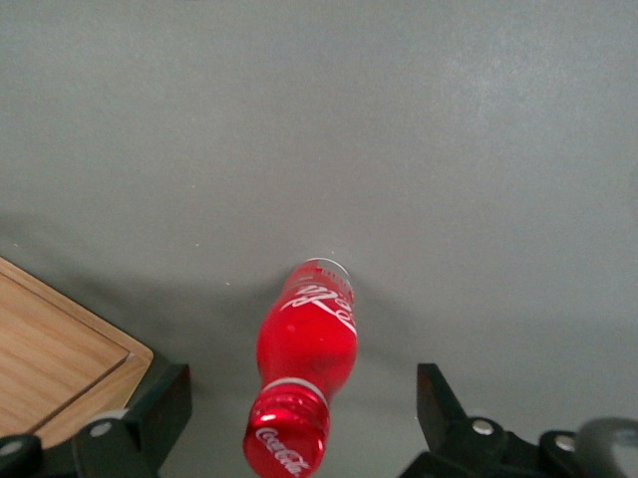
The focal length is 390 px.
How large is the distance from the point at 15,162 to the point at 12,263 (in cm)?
8.1

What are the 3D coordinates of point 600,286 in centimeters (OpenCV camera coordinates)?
(21.8, 3.7, 30.0)

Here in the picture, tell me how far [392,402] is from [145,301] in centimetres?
22.1

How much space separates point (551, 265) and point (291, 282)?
205 millimetres

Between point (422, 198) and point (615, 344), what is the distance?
199mm

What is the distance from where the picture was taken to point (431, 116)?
0.284 metres

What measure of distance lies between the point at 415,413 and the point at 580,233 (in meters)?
0.196

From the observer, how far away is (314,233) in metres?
0.300

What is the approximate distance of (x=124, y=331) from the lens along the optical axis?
12.44 inches

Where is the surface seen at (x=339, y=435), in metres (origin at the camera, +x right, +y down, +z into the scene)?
(0.013, 0.168, 0.325)

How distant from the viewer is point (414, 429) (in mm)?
323

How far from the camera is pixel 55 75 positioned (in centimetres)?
28.7

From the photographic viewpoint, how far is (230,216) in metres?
0.299

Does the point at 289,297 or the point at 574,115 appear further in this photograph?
the point at 574,115

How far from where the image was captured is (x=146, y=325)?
315 millimetres

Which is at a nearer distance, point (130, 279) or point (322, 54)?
point (322, 54)

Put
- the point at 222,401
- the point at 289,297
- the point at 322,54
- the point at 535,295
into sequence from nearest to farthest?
the point at 289,297
the point at 322,54
the point at 535,295
the point at 222,401

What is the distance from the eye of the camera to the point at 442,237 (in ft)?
0.977

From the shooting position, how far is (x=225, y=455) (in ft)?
1.087

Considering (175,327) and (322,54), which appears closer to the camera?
(322,54)

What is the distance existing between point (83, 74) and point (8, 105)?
64 millimetres

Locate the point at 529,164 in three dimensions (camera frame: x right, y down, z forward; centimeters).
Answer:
(15.5, -5.6, 28.8)

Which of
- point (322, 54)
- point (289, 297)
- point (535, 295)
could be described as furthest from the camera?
point (535, 295)
